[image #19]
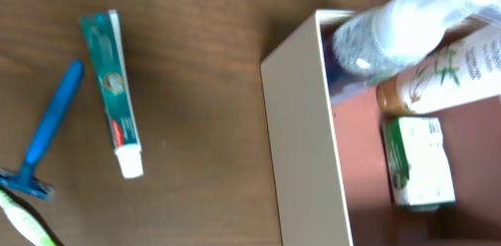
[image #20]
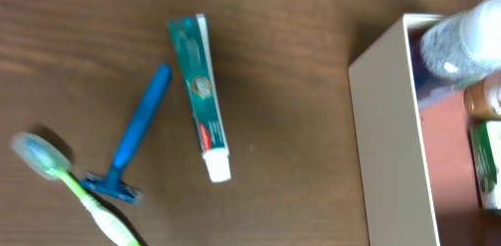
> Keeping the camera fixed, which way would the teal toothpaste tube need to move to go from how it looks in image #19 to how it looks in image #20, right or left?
right
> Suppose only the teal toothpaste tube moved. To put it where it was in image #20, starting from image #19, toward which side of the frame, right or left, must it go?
right
